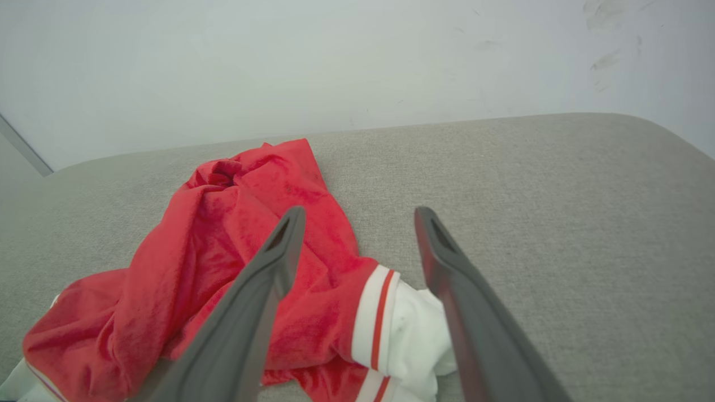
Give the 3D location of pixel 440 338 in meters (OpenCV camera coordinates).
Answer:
(0.041, 0.068, 0.137)

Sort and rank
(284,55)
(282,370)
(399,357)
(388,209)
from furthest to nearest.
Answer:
1. (284,55)
2. (388,209)
3. (282,370)
4. (399,357)

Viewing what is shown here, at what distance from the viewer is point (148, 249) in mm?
191

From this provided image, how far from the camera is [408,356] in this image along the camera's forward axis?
0.456 feet

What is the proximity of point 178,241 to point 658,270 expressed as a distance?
13.60 inches

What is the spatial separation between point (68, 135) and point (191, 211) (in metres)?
0.850

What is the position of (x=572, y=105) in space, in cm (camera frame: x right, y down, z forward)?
(41.7, -18.6, 52.2)

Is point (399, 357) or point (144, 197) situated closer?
point (399, 357)

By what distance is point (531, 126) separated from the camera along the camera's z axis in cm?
36.9

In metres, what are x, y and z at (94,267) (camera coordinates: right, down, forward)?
(-0.267, 0.067, 0.268)

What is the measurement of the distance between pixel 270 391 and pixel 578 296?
21.1 centimetres

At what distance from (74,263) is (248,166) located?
209 mm

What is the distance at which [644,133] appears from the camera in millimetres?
327

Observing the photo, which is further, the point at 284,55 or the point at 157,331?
the point at 284,55

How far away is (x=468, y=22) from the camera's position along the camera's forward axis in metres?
0.460

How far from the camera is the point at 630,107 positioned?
1.669 feet

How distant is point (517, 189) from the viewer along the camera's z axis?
0.870 feet

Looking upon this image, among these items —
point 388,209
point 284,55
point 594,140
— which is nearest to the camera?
point 388,209

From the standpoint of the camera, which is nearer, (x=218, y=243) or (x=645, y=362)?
(x=645, y=362)

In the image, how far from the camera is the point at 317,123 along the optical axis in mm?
607

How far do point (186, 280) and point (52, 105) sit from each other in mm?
865

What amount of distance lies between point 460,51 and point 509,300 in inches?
18.07

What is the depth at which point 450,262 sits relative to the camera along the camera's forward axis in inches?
3.22
